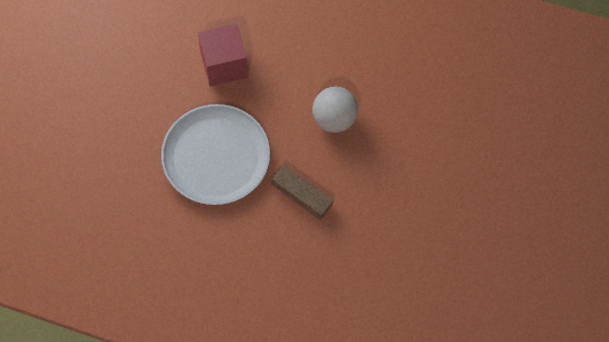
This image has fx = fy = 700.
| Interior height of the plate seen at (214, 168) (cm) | 1.0 |
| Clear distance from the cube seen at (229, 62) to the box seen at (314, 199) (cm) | 13.8 |
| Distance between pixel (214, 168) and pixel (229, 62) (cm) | 13.3 |
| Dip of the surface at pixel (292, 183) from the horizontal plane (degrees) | 1 |
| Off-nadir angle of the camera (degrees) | 22 |
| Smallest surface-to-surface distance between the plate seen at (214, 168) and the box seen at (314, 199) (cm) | 1.1 |
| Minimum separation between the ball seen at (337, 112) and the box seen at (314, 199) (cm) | 6.7 |
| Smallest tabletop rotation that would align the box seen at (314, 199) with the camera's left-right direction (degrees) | 37 |
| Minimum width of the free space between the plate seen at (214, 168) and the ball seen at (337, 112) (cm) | 6.3 |
